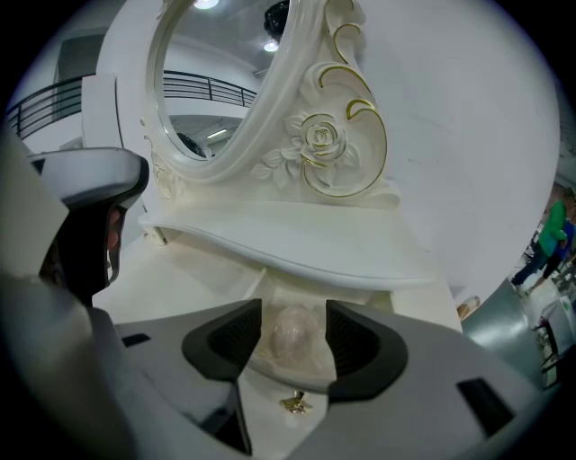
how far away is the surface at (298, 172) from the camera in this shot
I'd estimate 19.5cm.

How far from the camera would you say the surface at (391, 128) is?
I'd estimate 13.6cm.

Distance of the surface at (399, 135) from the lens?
That's 13.7cm.

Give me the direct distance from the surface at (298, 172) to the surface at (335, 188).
Estimated: 6.0cm.

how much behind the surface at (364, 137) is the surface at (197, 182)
14.1cm behind.

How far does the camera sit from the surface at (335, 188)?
18.6cm, roughly.

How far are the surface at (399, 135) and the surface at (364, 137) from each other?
Around 6.5cm, point to point.

